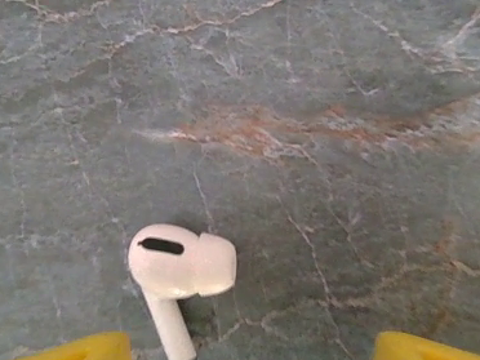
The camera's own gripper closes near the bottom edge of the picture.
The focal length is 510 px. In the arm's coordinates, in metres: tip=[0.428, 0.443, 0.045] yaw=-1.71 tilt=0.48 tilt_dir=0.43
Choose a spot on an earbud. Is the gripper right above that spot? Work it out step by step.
Earbud: pixel (181, 266)
Going straight down, the gripper lands at: (275, 320)
Gap right in the image ≈ -0.018 m
Gap up in the image ≈ 0.015 m
Image right, in the arm's axes = (cos(yaw), sin(yaw)) = (cos(-1.71), sin(-1.71)) = (-0.139, -0.990)
Image up, in the arm's axes = (-sin(yaw), cos(yaw)) = (0.990, -0.139)
Move = gap right × image right + gap up × image up = -0.018 × (-0.139, -0.990) + 0.015 × (0.990, -0.139) = (0.017, 0.016) m
New position = tip + move = (0.428, 0.443) + (0.017, 0.016) = (0.445, 0.459) m
Distance to move = √(0.017² + 0.016²) = 0.023 m
Lined up (within 0.02 m)? 0.023 ≥ 0.02, so no
